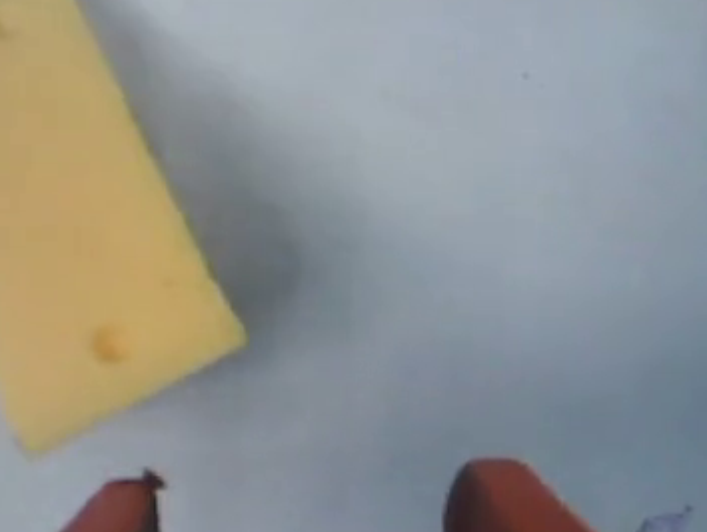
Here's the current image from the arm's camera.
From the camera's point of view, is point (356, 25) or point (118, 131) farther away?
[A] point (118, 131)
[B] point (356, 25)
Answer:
[B]
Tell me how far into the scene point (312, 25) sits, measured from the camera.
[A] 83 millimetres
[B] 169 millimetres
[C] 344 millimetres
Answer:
[B]
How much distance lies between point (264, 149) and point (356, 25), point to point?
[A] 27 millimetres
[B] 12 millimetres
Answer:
[A]
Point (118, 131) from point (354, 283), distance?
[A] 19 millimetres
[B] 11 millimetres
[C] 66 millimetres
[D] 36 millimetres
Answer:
[C]
